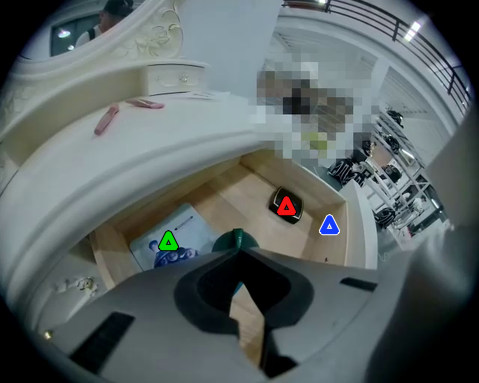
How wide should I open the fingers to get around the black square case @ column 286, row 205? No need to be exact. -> It's about 3 inches across.
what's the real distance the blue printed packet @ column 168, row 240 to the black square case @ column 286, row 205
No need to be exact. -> Close to 8 inches.
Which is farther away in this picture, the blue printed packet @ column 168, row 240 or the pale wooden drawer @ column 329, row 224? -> The pale wooden drawer, by depth.
